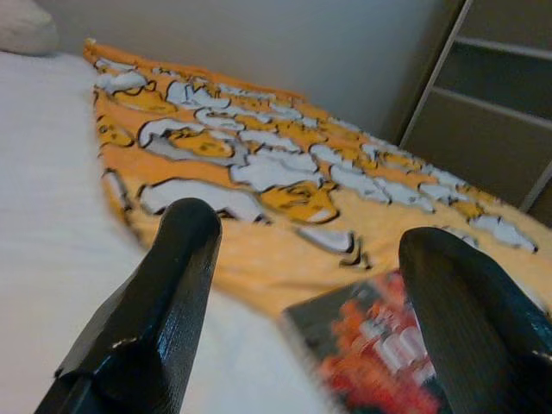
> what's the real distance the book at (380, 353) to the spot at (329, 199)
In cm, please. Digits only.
28.7
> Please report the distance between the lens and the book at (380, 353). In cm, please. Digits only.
26.9
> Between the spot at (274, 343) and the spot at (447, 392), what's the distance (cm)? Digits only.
20.7
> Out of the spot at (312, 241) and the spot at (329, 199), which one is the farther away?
spot at (329, 199)
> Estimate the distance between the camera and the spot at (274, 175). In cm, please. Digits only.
55.4
